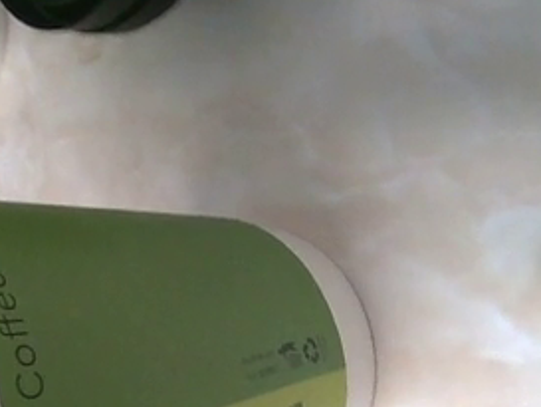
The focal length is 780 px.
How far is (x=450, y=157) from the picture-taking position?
157mm

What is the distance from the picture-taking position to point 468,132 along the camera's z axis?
15.4 centimetres

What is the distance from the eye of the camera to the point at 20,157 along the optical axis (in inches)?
9.91

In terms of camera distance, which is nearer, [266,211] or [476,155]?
[476,155]

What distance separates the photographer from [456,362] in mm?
156

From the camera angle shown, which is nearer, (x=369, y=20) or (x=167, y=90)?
(x=369, y=20)

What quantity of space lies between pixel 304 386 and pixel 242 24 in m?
0.089

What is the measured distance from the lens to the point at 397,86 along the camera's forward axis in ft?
0.537

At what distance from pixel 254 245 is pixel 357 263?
28 mm

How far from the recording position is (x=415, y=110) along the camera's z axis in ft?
0.529

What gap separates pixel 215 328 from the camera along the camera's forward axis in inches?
4.89

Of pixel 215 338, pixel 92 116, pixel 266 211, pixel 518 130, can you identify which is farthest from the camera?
pixel 92 116

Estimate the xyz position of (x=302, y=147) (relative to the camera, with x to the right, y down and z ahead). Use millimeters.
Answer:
(6, -12, 179)

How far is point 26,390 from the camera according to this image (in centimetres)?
9.2

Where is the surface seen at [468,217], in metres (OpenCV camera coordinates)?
(0.037, 0.003, 0.155)

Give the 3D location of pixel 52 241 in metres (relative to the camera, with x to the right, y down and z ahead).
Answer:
(-0.032, 0.005, 0.112)

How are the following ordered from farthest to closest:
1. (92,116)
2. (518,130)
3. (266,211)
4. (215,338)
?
(92,116), (266,211), (518,130), (215,338)

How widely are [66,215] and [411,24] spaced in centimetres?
7.9

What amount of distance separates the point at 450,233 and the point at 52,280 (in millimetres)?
83

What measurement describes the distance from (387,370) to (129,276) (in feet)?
0.234

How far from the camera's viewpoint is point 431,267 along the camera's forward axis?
16.0 centimetres

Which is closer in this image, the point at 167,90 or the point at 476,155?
the point at 476,155

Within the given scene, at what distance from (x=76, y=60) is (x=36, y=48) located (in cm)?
2.1
